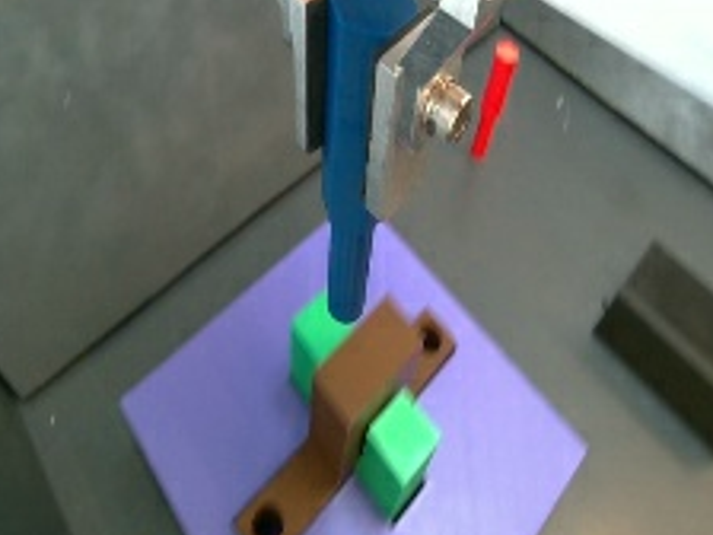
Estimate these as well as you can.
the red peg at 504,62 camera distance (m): 0.467
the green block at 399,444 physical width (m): 0.034
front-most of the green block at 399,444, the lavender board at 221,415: green block
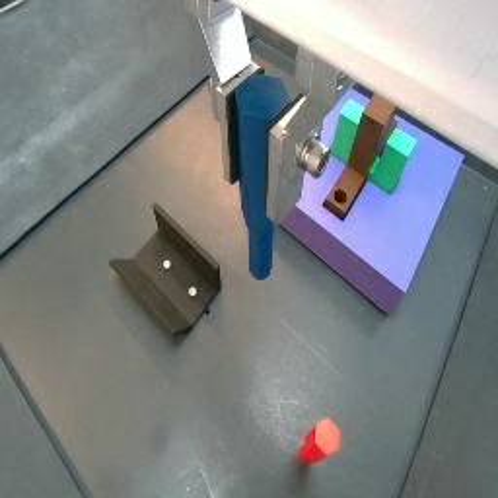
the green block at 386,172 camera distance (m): 0.413
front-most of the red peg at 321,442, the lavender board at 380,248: red peg
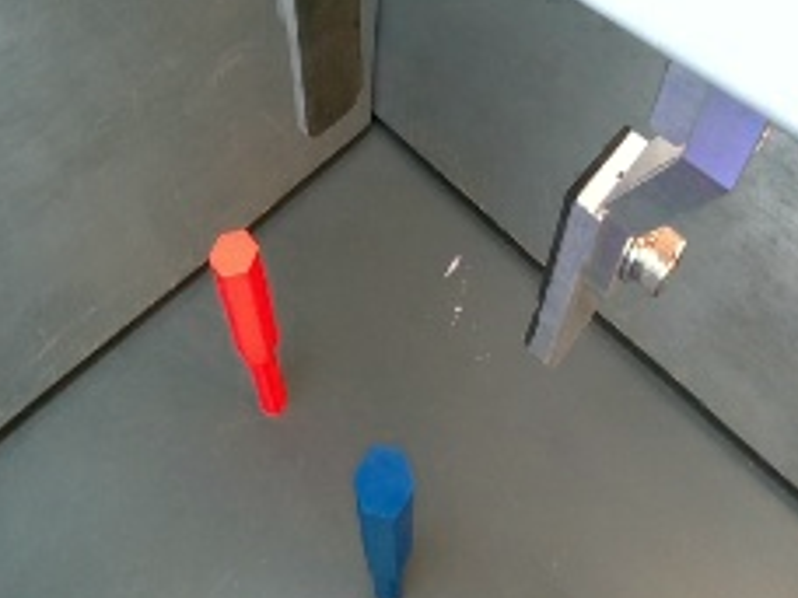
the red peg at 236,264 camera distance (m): 0.246
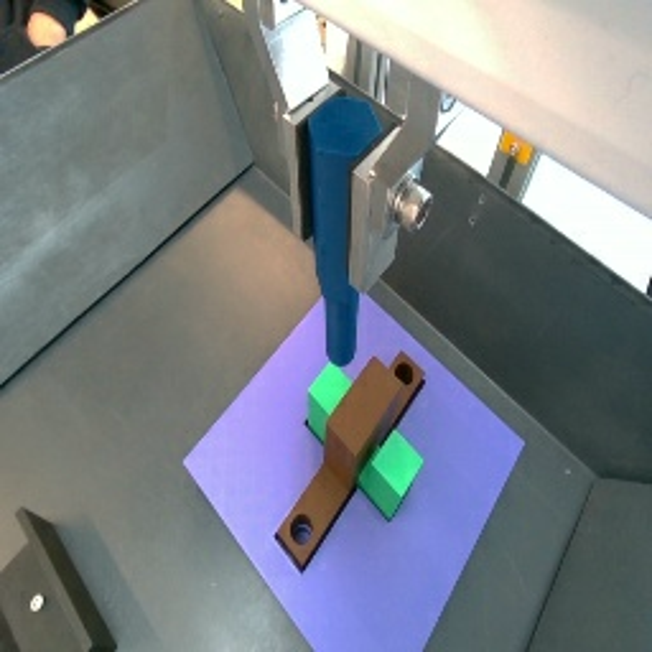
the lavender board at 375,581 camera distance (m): 0.326
